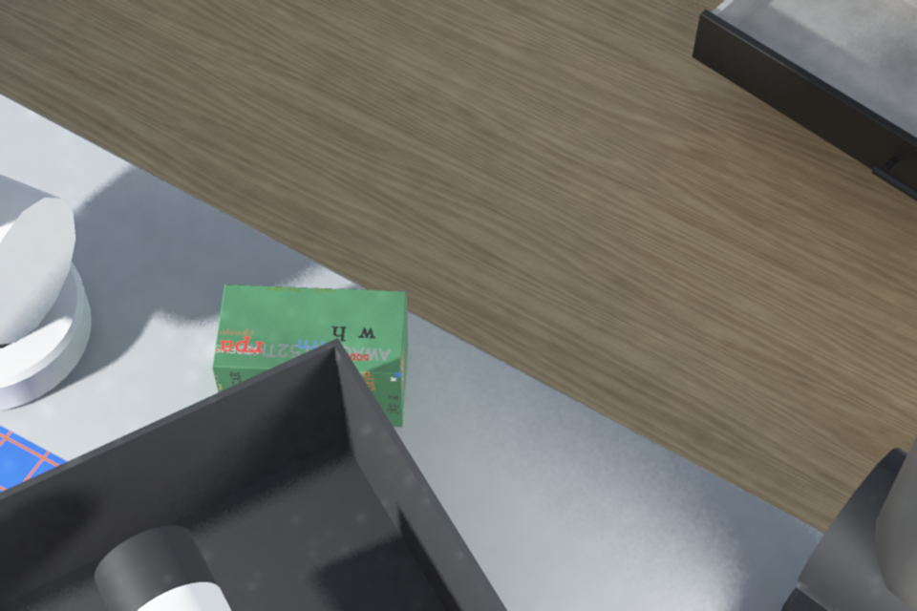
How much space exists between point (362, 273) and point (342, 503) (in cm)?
93.1

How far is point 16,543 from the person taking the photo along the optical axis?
3.123 ft

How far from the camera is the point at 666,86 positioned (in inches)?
83.87

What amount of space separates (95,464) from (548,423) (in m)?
0.311

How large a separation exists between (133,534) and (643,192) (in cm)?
114.4

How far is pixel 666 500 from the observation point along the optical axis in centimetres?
104.5

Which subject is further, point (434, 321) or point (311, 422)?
point (434, 321)

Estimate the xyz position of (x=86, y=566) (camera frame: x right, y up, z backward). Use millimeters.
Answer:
(-237, -166, -1012)

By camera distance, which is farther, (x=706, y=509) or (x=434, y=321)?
(x=434, y=321)

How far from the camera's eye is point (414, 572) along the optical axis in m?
1.012

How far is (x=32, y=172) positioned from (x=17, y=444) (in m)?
0.235

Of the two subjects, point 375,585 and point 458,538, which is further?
point 375,585

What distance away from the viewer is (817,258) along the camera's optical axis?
1972 millimetres

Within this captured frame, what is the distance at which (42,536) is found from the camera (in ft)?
3.150

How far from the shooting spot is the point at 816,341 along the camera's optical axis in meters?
1.903

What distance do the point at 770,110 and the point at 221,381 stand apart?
4.115ft

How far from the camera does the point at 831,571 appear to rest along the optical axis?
2.746 ft

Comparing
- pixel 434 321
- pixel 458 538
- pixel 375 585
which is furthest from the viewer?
pixel 434 321

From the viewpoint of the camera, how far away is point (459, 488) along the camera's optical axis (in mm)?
1049

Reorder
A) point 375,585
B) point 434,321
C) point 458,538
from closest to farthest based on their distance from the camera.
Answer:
point 458,538 < point 375,585 < point 434,321

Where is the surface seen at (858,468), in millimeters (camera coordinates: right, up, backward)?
(455, -185, -1807)

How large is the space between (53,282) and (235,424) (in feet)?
0.563

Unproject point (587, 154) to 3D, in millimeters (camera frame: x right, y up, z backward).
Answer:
(168, 197, -2063)
